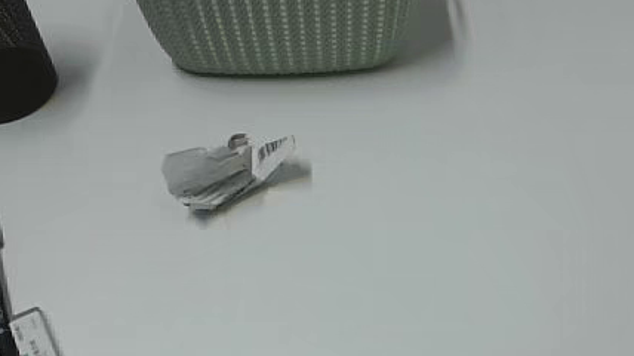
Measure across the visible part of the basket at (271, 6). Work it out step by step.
Real size ≈ 16.8 cm
Edges: (141, 11), (409, 11)
Size in pixels = 409 - 141 = 268 px
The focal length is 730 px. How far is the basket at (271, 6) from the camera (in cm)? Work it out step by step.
Depth = focal length × real size / size in pixels = 730 × 16.8 / 268 = 45.8 cm
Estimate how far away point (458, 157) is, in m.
0.46
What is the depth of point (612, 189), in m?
0.44
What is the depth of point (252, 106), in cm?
48.3
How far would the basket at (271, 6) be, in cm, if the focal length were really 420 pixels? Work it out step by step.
Depth = focal length × real size / size in pixels = 420 × 16.8 / 268 = 26.3 cm
